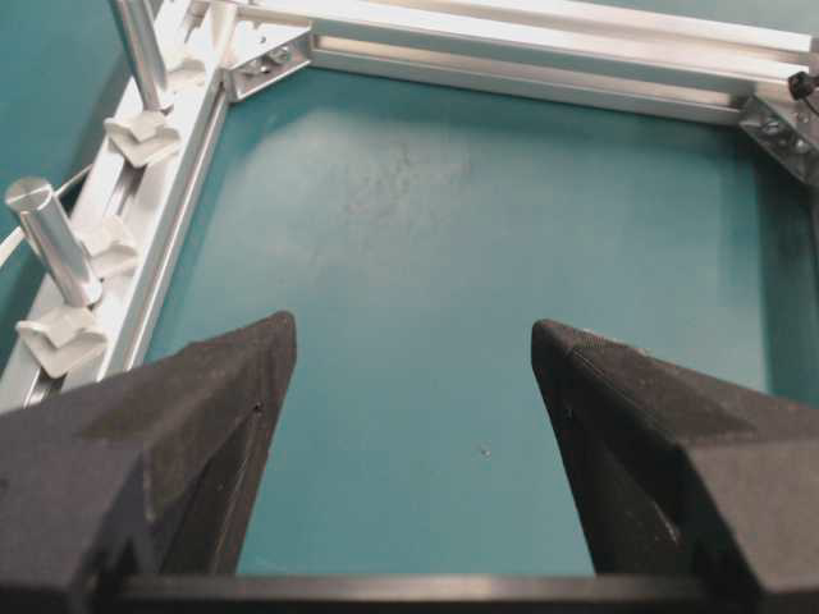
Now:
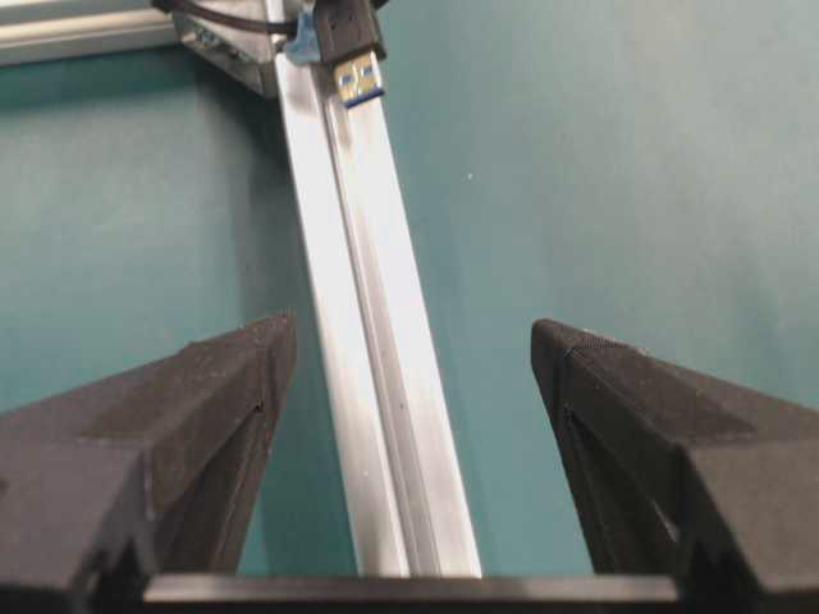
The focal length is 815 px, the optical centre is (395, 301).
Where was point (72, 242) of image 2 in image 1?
[635, 250]
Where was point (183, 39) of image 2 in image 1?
[741, 123]
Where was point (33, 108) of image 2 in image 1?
[610, 143]
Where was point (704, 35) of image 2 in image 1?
out of view
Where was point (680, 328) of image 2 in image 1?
out of view
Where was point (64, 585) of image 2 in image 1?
on the gripper
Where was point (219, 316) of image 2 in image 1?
[748, 339]
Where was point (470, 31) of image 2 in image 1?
out of view
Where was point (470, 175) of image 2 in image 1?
out of view
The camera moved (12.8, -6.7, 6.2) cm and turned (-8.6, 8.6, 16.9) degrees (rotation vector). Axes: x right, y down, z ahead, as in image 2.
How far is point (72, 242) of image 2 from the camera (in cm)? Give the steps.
Same point in image 1: (635, 250)
Lens distortion: small
With the camera's turn undone = (635, 250) rotated by (8.6, -8.6, -16.9) degrees = (470, 80)
Parallax in x = 470 - 72 = 398 px
Pixels from centre = 470 - 395 = 75 px
Depth = (focal length * move right - pixels from centre * move ahead) / parallax = (815 * 12.8 - 75 * 6.2) / 398 = (10432 - 465) / 398 = 9967 / 398 = 25.0 cm
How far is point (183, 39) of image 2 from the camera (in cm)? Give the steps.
Same point in image 1: (741, 123)
Lens distortion: small
With the camera's turn undone = (741, 123) rotated by (8.6, -8.6, -16.9) degrees = (536, -75)
Parallax in x = 536 - 183 = 353 px
Pixels from centre = 536 - 395 = 141 px
Depth = (focal length * move right - pixels from centre * move ahead) / parallax = (815 * 12.8 - 141 * 6.2) / 353 = (10432 - 874.2) / 353 = 9557.8 / 353 = 27.1 cm
